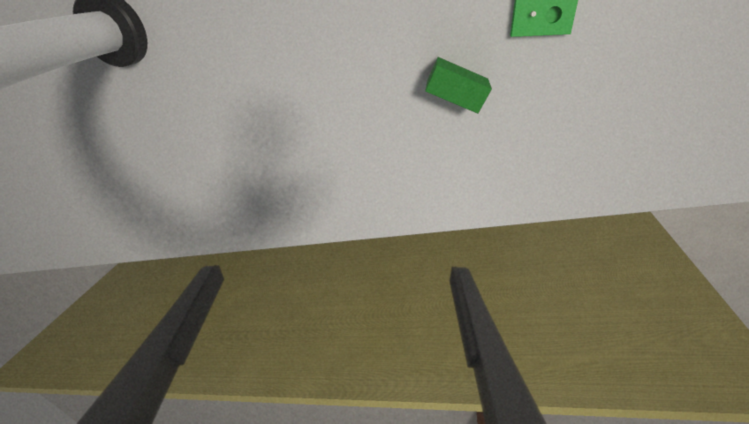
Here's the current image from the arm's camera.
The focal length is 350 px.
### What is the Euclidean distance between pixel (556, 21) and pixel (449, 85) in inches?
5 inches

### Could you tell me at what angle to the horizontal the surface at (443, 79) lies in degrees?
0°

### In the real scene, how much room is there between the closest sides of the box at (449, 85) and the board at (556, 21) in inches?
2 inches

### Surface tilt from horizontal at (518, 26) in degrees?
0°

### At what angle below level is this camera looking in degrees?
54°

